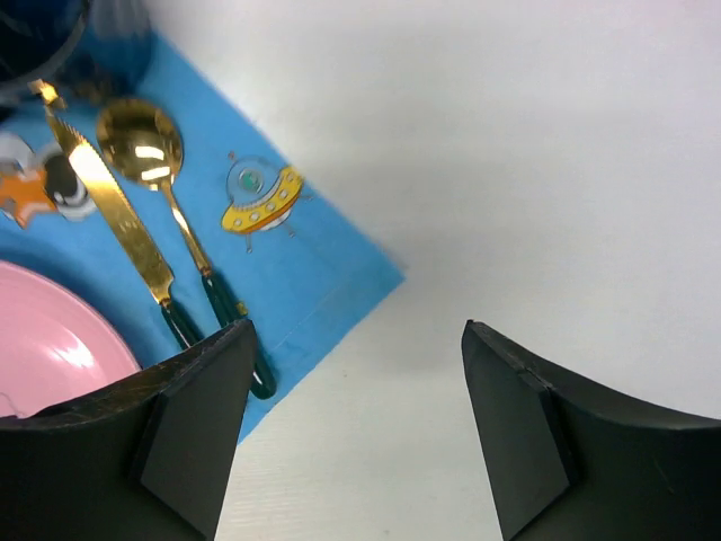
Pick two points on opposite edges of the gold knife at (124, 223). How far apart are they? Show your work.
Real span ≈ 1.6 cm
Opposite edges: (113, 230), (137, 216)
Span in pixels = √((137 − 113)² + (230 − 216)²) = 28 px
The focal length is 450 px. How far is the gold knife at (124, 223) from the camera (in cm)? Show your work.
Distance = focal length × real span ÷ span in pixels = 450 × 1.6 ÷ 28 = 25.7 cm
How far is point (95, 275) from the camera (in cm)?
24.7
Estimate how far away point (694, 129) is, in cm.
29.0
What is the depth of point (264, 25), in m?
0.237
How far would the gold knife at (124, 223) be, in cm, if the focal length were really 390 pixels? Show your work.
Distance = focal length × real span ÷ span in pixels = 390 × 1.6 ÷ 28 = 22.3 cm
